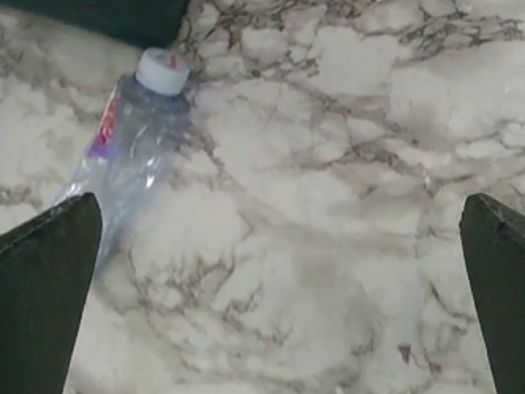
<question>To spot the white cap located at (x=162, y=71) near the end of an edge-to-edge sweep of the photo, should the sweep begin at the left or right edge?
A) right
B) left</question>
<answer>A</answer>
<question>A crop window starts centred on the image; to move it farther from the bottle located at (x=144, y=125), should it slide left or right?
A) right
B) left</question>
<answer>A</answer>
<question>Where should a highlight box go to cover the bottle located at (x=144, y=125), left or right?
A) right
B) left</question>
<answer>B</answer>
